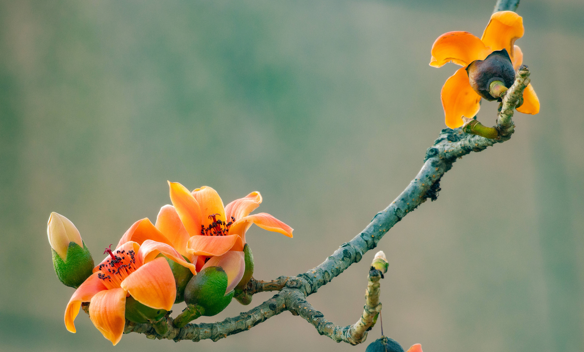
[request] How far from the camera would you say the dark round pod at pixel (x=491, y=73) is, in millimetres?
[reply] 434 millimetres
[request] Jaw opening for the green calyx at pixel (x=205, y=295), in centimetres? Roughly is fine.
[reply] 3 centimetres
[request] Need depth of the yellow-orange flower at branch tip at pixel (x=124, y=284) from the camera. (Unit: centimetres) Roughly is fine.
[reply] 32 centimetres
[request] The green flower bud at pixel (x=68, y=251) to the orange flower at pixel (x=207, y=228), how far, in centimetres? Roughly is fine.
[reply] 10 centimetres
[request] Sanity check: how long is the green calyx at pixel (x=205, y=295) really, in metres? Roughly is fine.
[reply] 0.05 metres
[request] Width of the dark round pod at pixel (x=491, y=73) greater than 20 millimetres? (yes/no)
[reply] Yes
